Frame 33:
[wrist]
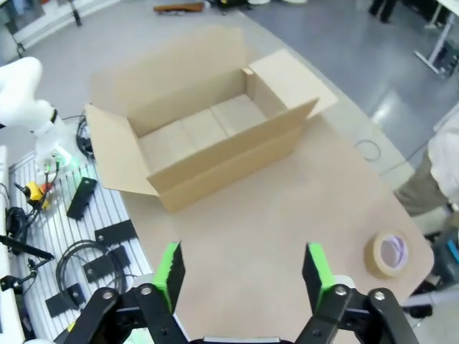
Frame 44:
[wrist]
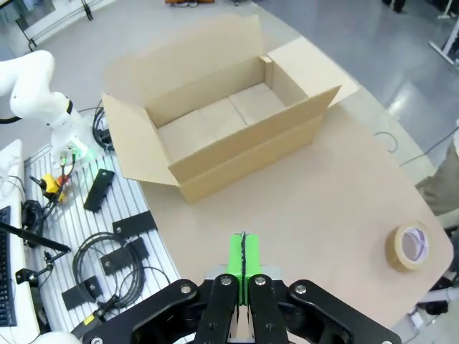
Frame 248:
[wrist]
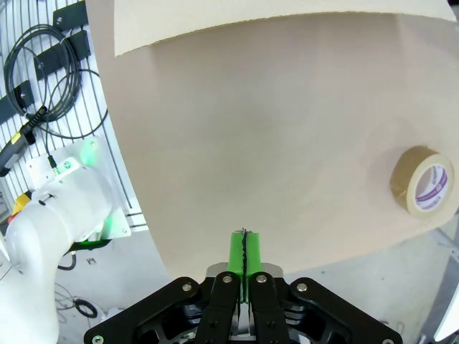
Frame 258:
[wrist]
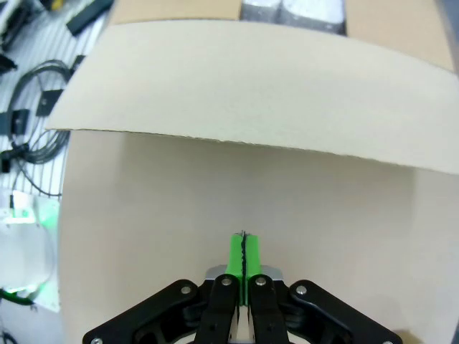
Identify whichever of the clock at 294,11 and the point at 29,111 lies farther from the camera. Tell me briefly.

Probably the point at 29,111.

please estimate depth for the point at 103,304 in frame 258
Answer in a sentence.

It's 0.27 m away.

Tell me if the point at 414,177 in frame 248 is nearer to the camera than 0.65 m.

yes

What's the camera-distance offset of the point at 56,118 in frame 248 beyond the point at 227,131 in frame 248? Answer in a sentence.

It's 0.13 m farther away.

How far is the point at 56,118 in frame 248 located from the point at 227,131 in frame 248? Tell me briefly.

~0.41 m

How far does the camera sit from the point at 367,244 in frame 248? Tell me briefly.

Roughly 0.41 m.

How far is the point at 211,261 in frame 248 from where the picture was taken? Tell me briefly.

Roughly 0.42 m.

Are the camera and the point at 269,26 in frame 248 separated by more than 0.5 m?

no

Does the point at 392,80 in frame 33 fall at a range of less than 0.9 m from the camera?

no

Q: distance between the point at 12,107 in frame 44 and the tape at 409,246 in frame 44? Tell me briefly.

1.08 m

